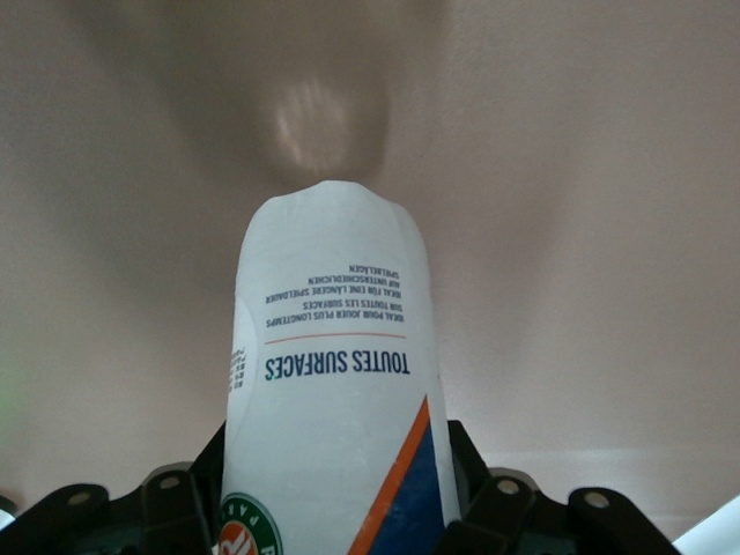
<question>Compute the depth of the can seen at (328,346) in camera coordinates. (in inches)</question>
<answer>4.9</answer>
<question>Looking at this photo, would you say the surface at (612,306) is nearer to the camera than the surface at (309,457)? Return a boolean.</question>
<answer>False</answer>
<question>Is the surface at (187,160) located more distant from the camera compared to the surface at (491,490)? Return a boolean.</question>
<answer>True</answer>
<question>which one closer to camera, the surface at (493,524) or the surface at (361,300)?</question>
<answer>surface at (493,524)</answer>
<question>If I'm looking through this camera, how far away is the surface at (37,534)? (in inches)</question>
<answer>3.6</answer>
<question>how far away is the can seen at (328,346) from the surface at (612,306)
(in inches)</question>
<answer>10.1</answer>
